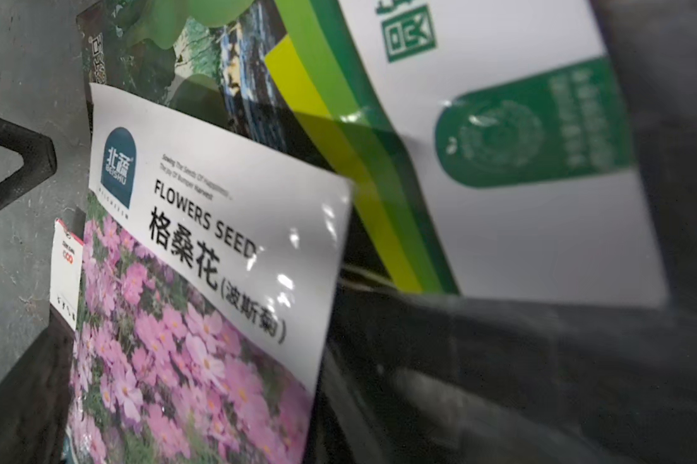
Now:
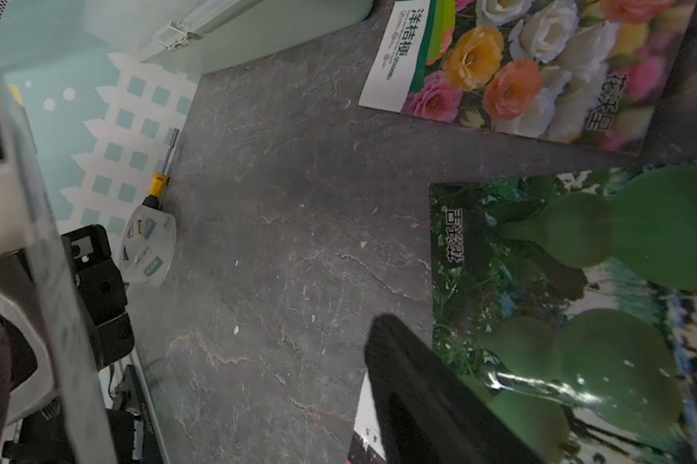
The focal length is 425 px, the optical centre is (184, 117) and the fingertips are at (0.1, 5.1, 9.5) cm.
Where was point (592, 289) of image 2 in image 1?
[179, 63]
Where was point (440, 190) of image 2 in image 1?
[83, 22]
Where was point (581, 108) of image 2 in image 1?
out of view
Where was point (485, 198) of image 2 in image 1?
[115, 9]
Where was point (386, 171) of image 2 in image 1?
[67, 11]
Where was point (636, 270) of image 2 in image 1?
[203, 22]
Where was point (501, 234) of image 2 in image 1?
[127, 43]
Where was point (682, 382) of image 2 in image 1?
[232, 127]
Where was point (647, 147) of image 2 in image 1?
out of view
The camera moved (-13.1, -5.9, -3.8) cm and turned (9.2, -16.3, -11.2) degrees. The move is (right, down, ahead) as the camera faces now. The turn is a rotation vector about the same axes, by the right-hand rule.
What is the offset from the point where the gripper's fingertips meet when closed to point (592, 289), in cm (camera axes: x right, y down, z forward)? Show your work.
Same point in image 1: (179, 63)
Lens distortion: small
Corrected for the turn = (179, 63) rotated by (-9.2, 16.3, 11.2) degrees = (306, 143)
Shift in x = 306 - 592 = -286 px
Pixels from centre = 306 - 184 = 122 px
Depth = (focal length · move right - pixels from centre · move ahead) / shift = (425 · (-13.1) - 122 · (-3.8)) / (-286) = (-5567.5 - (-463.6)) / (-286) = -5103.9 / (-286) = 17.8 cm
Right of the camera ≈ 17.2 cm
Down from the camera ≈ 6.8 cm
From the fingertips = (right, down, depth) - fingertips = (17.2, 6.8, 17.8) - (0.1, 5.1, 9.5) = (17.1, 1.7, 8.3) cm
Between the fingers? no
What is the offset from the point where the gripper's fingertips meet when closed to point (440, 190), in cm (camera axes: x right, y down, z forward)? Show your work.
Same point in image 1: (83, 22)
Lens distortion: small
Corrected for the turn = (83, 22) rotated by (-9.2, 16.3, 11.2) degrees = (219, 88)
Shift in x = 219 - 440 = -221 px
Pixels from centre = 219 - 184 = 35 px
Depth = (focal length · move right - pixels from centre · move ahead) / shift = (425 · (-13.1) - 35 · (-3.8)) / (-221) = (-5567.5 - (-133)) / (-221) = -5434.5 / (-221) = 24.6 cm
Right of the camera ≈ 14.9 cm
Down from the camera ≈ 4.0 cm
From the fingertips = (right, down, depth) - fingertips = (14.9, 4.0, 24.6) - (0.1, 5.1, 9.5) = (14.8, -1.1, 15.1) cm
Between the fingers? no
